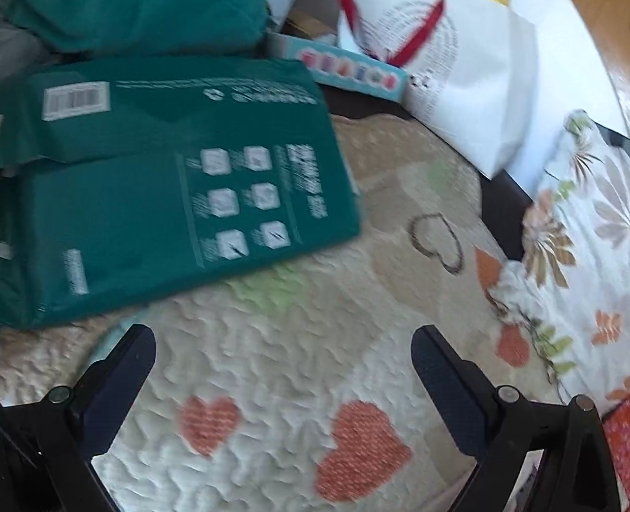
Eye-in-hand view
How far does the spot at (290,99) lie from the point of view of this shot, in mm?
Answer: 281 millimetres
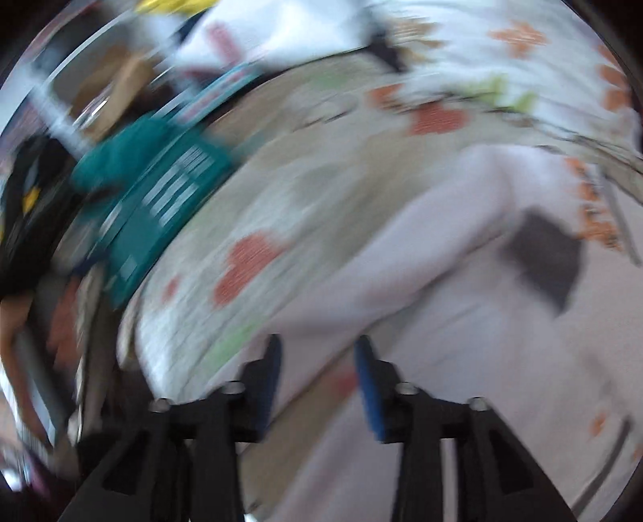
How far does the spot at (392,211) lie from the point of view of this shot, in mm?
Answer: 215 millimetres
